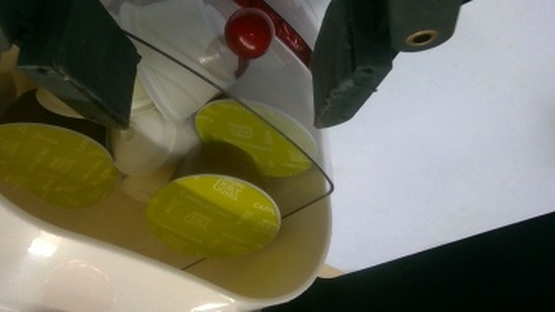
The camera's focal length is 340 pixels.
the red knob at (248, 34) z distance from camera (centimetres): 9.2
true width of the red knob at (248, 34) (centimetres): 1.4
